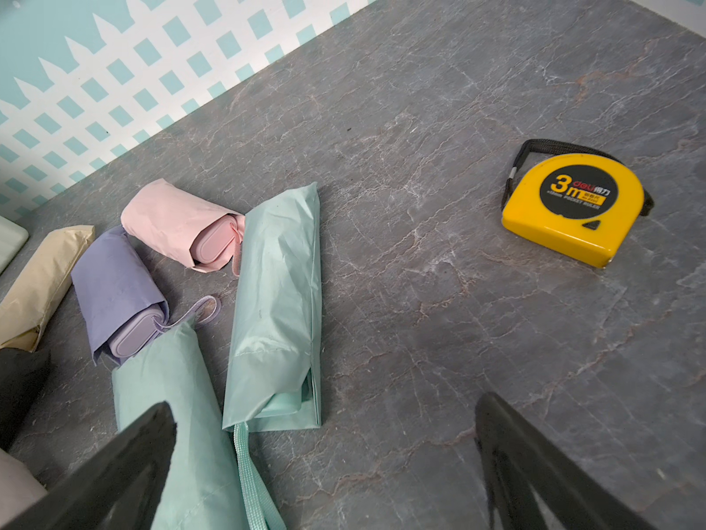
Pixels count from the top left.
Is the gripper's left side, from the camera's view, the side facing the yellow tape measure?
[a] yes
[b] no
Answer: [b]
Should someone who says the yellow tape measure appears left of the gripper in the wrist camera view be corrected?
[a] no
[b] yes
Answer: [b]
